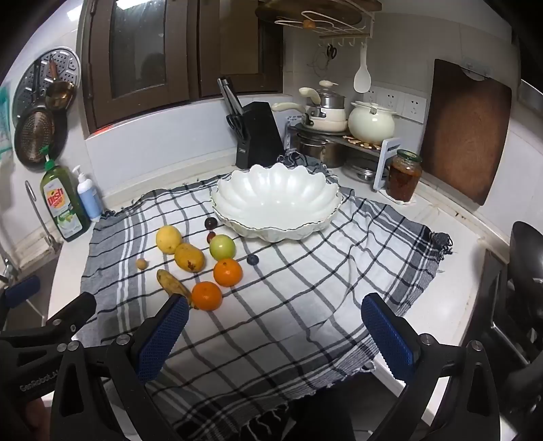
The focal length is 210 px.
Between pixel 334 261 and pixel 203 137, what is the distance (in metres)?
0.58

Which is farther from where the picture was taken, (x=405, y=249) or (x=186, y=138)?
(x=186, y=138)

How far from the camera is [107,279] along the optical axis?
0.32 m

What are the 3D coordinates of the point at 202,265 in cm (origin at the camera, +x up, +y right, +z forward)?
(-5.6, -12.4, 34.4)

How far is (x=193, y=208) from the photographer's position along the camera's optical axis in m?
0.52

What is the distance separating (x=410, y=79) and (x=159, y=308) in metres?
0.91

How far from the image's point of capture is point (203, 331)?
0.27 m

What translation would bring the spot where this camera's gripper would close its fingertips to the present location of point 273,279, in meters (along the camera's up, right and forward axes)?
(-0.041, -0.004, 0.216)

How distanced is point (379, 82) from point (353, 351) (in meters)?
0.81

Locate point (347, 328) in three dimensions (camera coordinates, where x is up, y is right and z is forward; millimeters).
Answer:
(-141, 108, 272)

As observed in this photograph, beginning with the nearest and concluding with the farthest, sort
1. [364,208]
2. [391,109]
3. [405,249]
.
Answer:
[405,249] < [364,208] < [391,109]

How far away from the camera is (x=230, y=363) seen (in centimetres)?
23.5

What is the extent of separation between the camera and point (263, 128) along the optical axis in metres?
0.61

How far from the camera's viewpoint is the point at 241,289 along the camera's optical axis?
32.7 centimetres

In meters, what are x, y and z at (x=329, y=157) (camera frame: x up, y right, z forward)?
(0.269, 0.193, 0.691)

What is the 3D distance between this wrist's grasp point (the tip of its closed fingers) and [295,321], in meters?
0.18

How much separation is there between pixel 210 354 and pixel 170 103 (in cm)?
69.4

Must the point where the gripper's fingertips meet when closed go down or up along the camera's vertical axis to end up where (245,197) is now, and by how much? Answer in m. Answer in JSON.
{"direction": "up", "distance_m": 0.128}

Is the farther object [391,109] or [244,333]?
[391,109]

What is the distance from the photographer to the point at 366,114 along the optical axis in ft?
1.69

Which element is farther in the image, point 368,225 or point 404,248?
point 368,225

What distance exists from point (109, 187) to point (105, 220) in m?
0.13

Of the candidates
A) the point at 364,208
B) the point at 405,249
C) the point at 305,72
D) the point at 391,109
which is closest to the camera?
the point at 405,249

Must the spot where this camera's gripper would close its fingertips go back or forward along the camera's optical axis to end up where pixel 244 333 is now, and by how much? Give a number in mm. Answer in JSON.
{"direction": "forward", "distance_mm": 139}

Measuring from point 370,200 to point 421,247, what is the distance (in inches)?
7.34

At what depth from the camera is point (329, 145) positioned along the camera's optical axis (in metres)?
0.66

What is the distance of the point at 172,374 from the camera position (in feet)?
0.69
